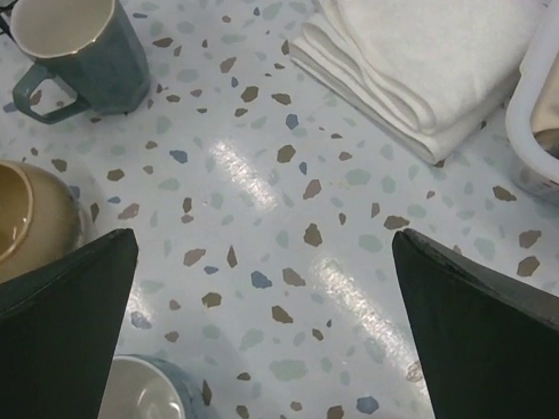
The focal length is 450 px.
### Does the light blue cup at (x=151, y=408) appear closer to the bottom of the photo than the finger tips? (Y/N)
Y.

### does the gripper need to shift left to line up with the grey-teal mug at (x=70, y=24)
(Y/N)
Y

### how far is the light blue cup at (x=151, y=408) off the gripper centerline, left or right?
Just about 0.083 m to the left.

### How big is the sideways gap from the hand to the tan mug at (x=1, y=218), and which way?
Should be 0.219 m to the left.

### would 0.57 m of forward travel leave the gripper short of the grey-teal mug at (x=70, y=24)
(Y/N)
N

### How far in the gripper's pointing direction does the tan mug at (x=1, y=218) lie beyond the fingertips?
Still 0.134 m.

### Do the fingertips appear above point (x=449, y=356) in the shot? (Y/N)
Y.

